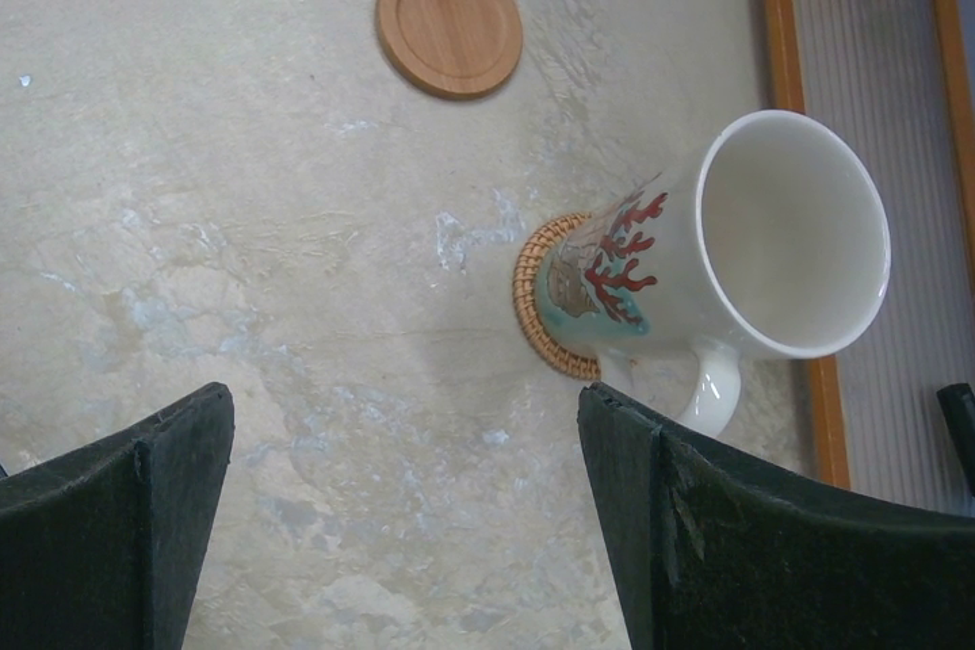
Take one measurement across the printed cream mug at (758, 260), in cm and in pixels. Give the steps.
Physical size ~ 16.6 cm
Edges: (558, 370), (878, 196)
Size in the image = sqrt((878 - 558)**2 + (370 - 196)**2) = 364 px
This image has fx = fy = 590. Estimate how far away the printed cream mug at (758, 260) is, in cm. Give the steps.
Distance = focal length * physical size / size in the image = 590 * 16.6 / 364 = 26.9 cm
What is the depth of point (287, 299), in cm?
30.4
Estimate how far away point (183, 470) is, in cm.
11.6
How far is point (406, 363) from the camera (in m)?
0.317
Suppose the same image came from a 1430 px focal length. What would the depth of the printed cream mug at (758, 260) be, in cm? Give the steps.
Distance = focal length * physical size / size in the image = 1430 * 16.6 / 364 = 65.2 cm
